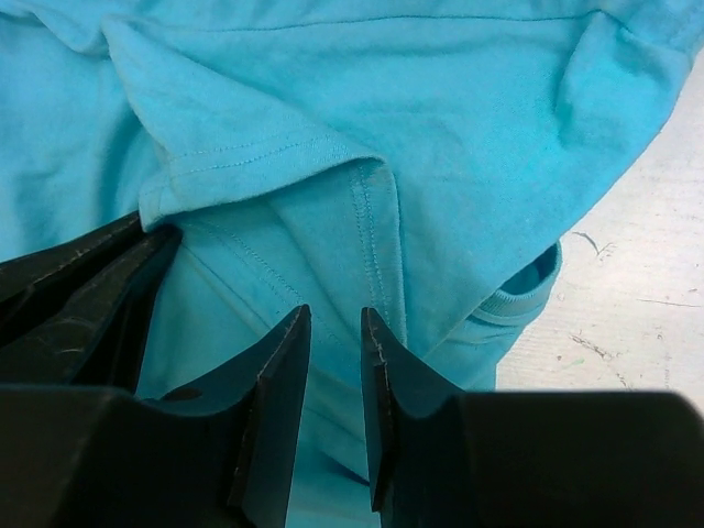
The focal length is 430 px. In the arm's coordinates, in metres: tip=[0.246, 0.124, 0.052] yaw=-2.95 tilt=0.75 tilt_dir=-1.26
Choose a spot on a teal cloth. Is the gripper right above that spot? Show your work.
Teal cloth: at (397, 158)
Going straight down, the gripper lands at: (342, 305)
Gap right in the picture ≈ 0.021 m
Gap up in the picture ≈ 0.056 m
Picture right, in the arm's axes = (cos(yaw), sin(yaw)) = (cos(-2.95), sin(-2.95)) = (-0.982, -0.190)
Picture up, in the arm's axes = (-sin(yaw), cos(yaw)) = (0.190, -0.982)
Move = gap right × picture right + gap up × picture up = 0.021 × (-0.982, -0.190) + 0.056 × (0.190, -0.982) = (-0.010, -0.059) m
Goal = tip + move = (0.246, 0.124) + (-0.010, -0.059) = (0.236, 0.065) m
Distance to move = √((-0.010)² + (-0.059)²) = 0.060 m
Lined up (within 0.02 m)? 0.060 ≥ 0.02, so no
